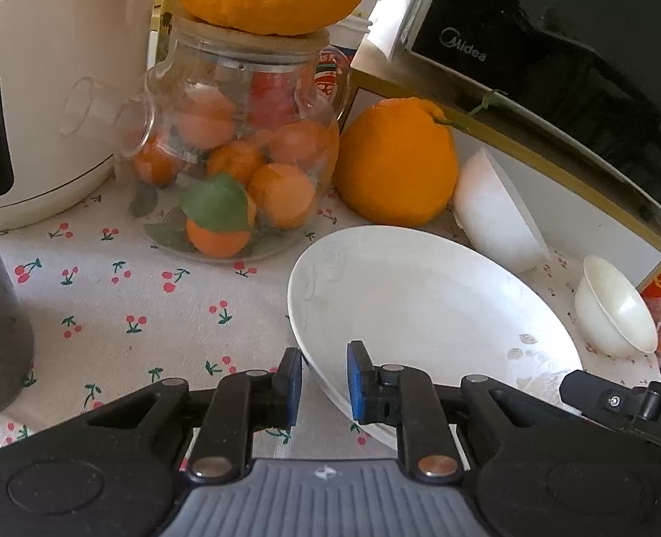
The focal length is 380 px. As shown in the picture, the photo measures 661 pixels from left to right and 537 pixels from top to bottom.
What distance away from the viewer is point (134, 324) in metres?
0.168

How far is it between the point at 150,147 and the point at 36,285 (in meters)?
0.097

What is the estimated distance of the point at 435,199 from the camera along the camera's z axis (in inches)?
10.42

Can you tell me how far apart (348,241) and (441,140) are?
0.338 ft

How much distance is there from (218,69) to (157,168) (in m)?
0.061

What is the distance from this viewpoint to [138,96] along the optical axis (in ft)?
0.505

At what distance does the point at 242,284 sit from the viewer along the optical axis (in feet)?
0.672

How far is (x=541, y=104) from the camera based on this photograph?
0.264 metres

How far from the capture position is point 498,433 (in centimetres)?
6.9

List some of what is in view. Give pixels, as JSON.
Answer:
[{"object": "glass jar", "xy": [235, 147]}]

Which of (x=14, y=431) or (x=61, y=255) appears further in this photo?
(x=61, y=255)

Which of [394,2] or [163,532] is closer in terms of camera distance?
[163,532]

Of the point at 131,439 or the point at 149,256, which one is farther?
the point at 149,256

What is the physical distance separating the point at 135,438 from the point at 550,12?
34.6cm

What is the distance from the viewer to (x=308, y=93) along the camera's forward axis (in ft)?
0.630

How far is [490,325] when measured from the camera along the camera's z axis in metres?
0.223

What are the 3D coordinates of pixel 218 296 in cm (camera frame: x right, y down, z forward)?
(-5.9, 1.5, 19.4)

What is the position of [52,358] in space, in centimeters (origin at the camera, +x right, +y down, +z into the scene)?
(-12.9, 4.2, 14.1)
